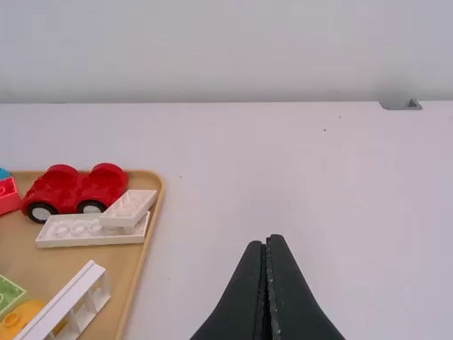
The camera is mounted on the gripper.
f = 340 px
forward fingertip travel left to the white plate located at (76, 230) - 17.3 centimetres.
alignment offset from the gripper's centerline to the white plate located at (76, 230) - Left 17.4 centimetres / down 14.7 centimetres.
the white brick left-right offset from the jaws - Left 13.2 centimetres.
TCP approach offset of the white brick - 19.7 centimetres.
